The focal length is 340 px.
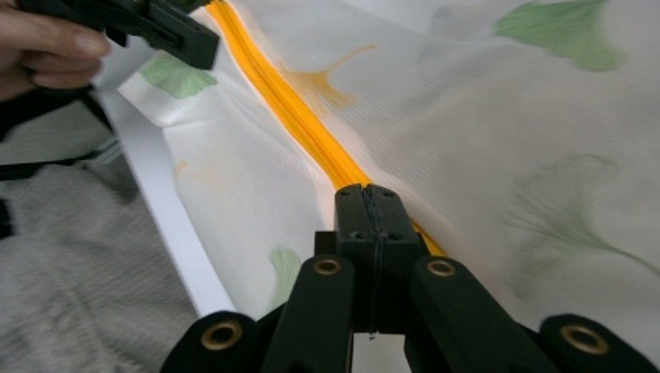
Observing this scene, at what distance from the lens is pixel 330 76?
0.249 meters

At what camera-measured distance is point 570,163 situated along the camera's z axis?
0.189m

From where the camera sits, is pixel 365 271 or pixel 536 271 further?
pixel 536 271

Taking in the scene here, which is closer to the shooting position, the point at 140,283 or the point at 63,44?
the point at 63,44

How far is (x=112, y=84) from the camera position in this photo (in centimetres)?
32.9

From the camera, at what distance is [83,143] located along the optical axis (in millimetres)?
348

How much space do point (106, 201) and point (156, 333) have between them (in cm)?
13.6

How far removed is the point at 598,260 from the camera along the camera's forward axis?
0.169 meters

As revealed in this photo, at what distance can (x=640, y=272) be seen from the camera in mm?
163

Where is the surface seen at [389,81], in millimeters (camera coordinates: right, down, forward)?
(42, -73, 235)

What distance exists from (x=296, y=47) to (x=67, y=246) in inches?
10.29

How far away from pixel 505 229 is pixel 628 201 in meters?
0.061

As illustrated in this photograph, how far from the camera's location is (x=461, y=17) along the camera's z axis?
0.242 meters

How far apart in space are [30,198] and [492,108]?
0.396m

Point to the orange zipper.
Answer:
(288, 100)

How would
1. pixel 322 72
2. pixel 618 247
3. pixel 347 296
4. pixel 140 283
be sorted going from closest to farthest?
1. pixel 347 296
2. pixel 618 247
3. pixel 322 72
4. pixel 140 283

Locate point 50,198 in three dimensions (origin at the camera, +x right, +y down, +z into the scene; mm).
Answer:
(-258, 11, 310)

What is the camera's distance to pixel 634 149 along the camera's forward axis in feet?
0.601
